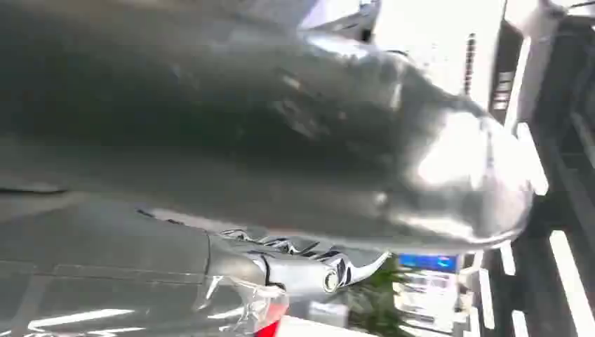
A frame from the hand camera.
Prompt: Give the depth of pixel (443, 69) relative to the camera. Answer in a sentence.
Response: The camera is separated from pixel (443, 69) by 604 cm.

